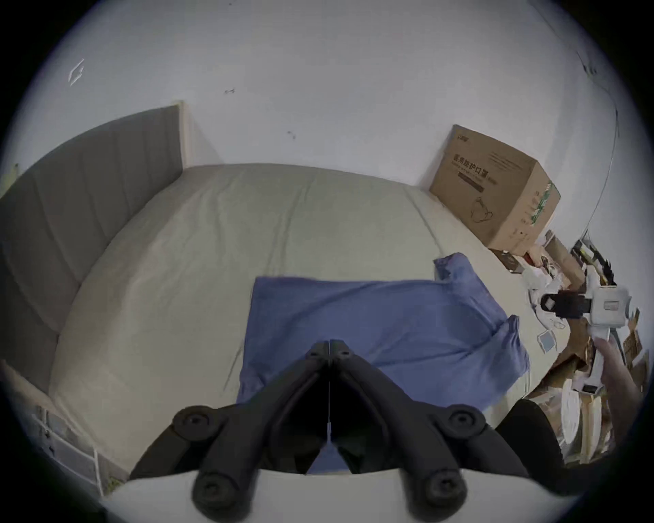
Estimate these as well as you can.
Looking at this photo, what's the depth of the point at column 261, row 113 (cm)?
72 centimetres.
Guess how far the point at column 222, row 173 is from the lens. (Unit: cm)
75 centimetres.
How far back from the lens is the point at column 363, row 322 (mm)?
339 millimetres.
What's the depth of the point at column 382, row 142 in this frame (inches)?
36 inches.
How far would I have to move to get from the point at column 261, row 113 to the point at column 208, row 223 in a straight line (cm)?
66 centimetres.
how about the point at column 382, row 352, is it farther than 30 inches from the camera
No.
